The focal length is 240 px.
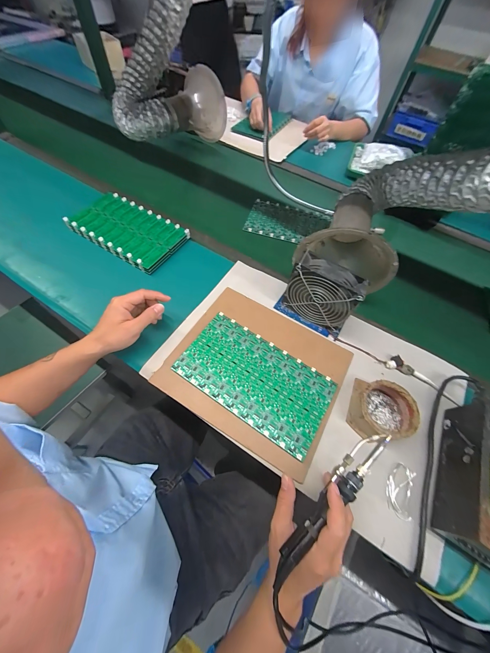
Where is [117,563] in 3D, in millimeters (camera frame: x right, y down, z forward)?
(-143, 265, 264)

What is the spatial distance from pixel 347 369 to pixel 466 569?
10.95 inches

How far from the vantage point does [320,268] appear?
383 millimetres

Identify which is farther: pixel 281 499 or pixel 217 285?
pixel 217 285

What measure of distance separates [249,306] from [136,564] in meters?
0.403

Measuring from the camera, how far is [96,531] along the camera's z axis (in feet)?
0.904

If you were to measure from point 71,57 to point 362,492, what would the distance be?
1945mm

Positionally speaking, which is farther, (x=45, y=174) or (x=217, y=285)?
(x=45, y=174)

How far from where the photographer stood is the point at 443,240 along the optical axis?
2.056 feet

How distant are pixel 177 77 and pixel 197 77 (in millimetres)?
213

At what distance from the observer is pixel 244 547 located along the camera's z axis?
450 millimetres

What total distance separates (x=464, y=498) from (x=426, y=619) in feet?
2.069

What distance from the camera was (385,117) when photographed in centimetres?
169.0

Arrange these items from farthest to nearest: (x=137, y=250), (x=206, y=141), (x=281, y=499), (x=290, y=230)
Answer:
(x=206, y=141)
(x=290, y=230)
(x=137, y=250)
(x=281, y=499)

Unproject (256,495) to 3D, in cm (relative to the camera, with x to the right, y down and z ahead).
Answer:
(2.5, 36.8, 51.4)

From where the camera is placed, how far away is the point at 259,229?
607mm

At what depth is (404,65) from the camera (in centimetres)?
151.1

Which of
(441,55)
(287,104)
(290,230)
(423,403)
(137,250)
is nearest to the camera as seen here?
(423,403)

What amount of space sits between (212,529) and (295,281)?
0.486m

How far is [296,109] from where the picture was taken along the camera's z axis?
939mm

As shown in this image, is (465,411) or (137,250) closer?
(465,411)

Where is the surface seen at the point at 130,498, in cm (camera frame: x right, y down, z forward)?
(-17.7, 26.5, 36.4)

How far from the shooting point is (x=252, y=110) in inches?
32.74
